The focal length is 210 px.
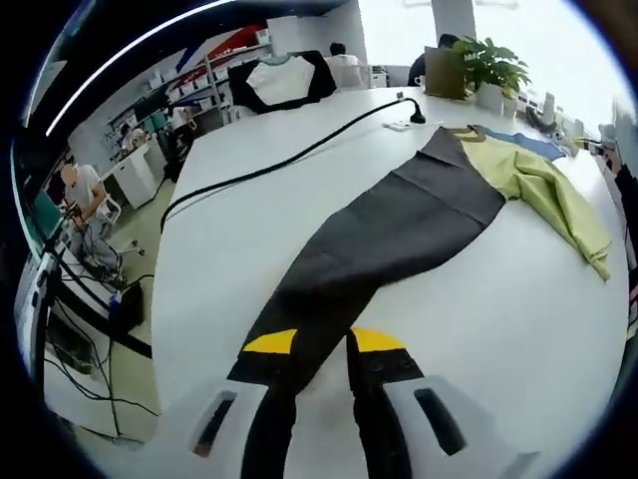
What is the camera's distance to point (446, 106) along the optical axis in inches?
21.34

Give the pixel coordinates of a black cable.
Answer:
[279,165]

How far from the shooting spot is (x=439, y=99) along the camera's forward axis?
2.119ft

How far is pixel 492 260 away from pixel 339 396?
16.1 cm

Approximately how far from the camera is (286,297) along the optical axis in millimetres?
146

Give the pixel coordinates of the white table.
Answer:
(498,329)

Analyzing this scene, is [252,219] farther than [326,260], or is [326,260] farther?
[252,219]

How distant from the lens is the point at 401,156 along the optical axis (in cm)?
27.8

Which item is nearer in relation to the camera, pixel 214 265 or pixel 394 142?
pixel 214 265

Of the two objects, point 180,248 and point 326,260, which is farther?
point 180,248

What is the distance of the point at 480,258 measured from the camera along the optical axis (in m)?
0.143

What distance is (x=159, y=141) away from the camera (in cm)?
237.7

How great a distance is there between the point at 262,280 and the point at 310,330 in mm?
60

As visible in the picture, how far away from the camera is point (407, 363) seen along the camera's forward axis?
72 mm

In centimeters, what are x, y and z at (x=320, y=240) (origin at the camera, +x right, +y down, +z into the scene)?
(-0.4, 0.3, 18.2)

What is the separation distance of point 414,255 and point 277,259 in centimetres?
11.4

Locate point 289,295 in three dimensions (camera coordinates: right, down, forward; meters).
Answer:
(-0.026, 0.042, 0.147)

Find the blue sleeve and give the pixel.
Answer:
[528, 145]

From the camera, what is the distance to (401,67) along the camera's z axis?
1607 mm

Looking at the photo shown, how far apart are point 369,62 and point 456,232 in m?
4.298
